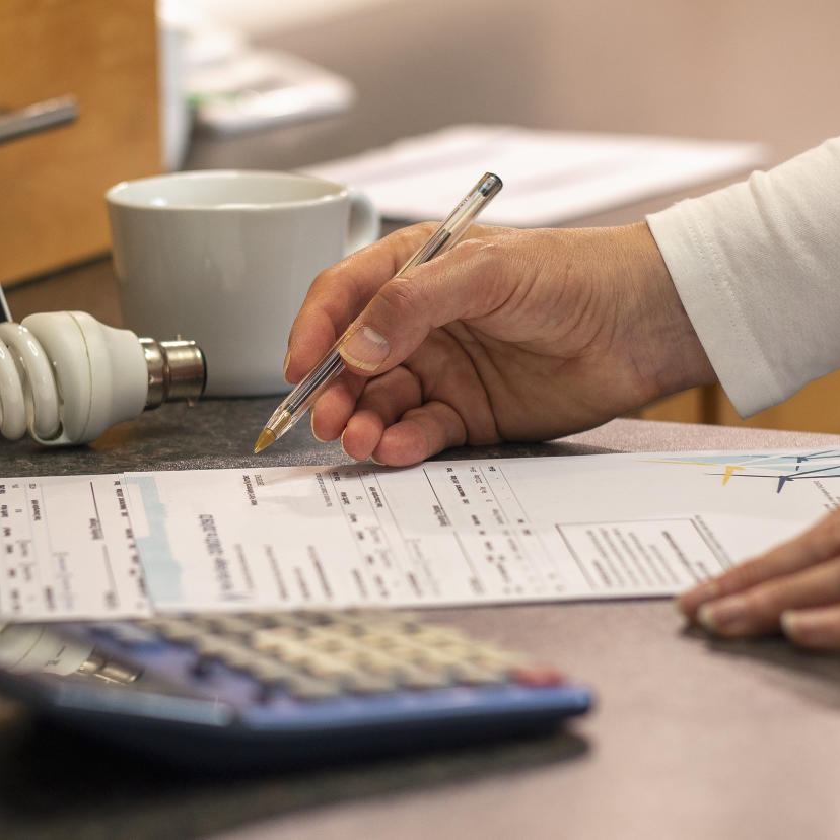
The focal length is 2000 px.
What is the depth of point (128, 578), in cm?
51.9
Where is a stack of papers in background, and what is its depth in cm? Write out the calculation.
Pixel: (535, 170)
Endpoints: (304, 170), (762, 162)
Apparent size = √((762 - 304)² + (170 - 162)²) = 458 px
Actual size ≈ 22.9 cm
Depth = focal length × actual size / apparent size = 2000 × 22.9 / 458 = 100.0 cm
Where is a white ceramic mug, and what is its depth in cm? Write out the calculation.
Pixel: (230, 261)
Endpoints: (119, 291), (378, 223)
Apparent size = √((378 - 119)² + (291 - 223)²) = 268 px
Actual size ≈ 8.9 cm
Depth = focal length × actual size / apparent size = 2000 × 8.9 / 268 = 66.4 cm
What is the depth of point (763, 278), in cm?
62.6
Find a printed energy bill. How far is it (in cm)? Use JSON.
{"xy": [308, 536], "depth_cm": 54.4}
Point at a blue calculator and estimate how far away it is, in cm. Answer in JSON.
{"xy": [248, 679], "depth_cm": 45.0}
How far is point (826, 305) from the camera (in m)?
0.623
